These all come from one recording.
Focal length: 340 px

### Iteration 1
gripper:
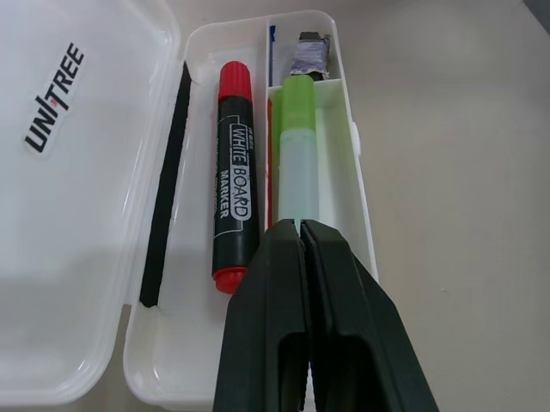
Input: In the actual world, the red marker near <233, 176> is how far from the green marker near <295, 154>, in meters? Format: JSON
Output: {"value_m": 0.026}
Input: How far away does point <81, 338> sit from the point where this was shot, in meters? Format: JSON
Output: {"value_m": 0.102}
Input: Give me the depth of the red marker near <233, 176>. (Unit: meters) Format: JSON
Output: {"value_m": 0.135}
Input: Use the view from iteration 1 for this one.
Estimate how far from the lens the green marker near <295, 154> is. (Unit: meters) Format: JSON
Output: {"value_m": 0.131}
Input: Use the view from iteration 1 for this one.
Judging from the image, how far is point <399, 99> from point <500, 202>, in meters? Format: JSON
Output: {"value_m": 0.069}

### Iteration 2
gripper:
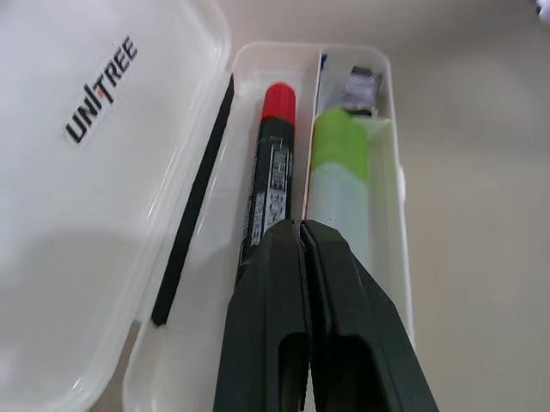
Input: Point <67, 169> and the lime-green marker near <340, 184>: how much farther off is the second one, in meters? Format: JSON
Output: {"value_m": 0.026}
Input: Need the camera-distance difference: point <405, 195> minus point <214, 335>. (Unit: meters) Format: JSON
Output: {"value_m": 0.033}
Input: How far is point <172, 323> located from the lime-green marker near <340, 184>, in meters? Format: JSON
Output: {"value_m": 0.079}
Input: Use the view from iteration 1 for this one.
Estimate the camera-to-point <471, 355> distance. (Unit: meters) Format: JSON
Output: {"value_m": 0.109}
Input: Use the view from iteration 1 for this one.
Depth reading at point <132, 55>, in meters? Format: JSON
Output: {"value_m": 0.163}
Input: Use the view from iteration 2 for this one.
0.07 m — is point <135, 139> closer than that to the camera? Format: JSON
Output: {"value": false}
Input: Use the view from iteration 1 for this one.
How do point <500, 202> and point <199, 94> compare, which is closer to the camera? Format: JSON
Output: {"value": "point <500, 202>"}
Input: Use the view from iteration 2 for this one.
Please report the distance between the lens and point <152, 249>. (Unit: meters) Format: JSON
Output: {"value_m": 0.121}
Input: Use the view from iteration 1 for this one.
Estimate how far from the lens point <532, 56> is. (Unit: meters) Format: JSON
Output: {"value_m": 0.171}
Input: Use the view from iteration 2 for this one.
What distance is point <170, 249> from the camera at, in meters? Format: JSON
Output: {"value_m": 0.124}
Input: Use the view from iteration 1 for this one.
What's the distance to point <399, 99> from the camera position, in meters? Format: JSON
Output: {"value_m": 0.169}
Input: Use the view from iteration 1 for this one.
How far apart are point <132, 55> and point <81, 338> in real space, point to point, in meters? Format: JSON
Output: {"value_m": 0.130}
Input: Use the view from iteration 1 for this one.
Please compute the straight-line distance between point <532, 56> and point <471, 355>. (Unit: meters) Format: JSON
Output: {"value_m": 0.156}
